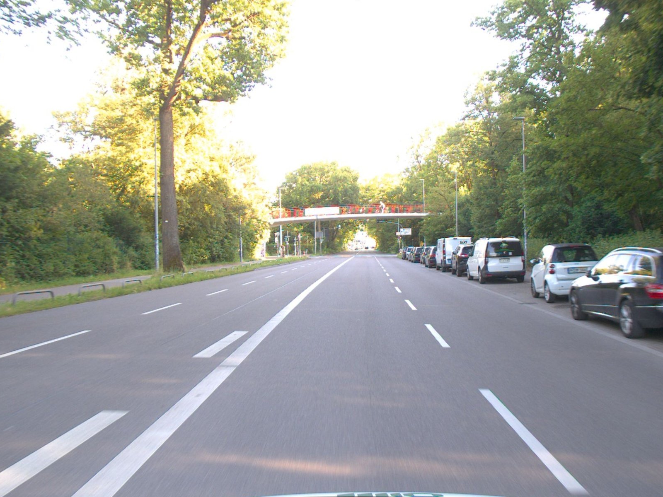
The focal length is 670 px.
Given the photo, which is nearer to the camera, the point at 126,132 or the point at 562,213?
the point at 562,213

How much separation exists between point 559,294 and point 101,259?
23332mm

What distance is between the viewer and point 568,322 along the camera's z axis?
13.6m

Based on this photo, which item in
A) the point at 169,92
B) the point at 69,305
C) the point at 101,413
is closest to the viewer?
the point at 101,413

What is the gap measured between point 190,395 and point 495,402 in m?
3.07

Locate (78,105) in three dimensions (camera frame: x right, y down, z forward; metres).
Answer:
(-17.08, -9.19, 45.73)

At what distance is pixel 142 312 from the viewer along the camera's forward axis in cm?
1547

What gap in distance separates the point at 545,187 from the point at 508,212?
1350cm

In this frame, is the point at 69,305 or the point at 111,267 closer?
the point at 69,305

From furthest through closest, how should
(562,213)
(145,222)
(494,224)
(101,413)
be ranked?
1. (494,224)
2. (145,222)
3. (562,213)
4. (101,413)

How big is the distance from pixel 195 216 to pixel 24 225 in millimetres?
24998

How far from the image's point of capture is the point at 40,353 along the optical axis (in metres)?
9.56

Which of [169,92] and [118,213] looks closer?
[169,92]

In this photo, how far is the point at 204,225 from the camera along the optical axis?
49.2 meters

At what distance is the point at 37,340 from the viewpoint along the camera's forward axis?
11035 mm

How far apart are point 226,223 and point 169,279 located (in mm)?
23044

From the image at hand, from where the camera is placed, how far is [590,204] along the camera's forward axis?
29967mm

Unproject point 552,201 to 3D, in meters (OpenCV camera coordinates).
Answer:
(11.94, -2.39, 35.66)

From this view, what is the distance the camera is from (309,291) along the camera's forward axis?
71.9ft

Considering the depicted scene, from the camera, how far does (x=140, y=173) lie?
42.8 meters

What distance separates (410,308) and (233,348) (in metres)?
7.13

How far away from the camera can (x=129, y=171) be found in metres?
43.1

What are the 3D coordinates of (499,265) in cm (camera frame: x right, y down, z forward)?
(682, 65, 2699)
